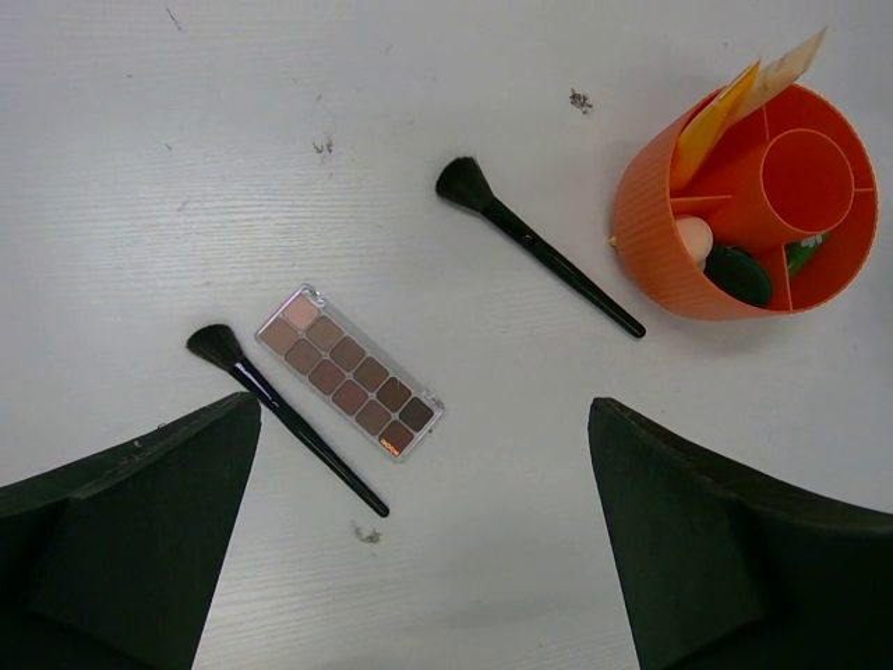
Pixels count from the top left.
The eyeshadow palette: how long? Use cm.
about 12.9cm
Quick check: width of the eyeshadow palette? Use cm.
about 5.0cm
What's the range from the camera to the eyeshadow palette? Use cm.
about 37.1cm
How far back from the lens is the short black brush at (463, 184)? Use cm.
about 38.1cm
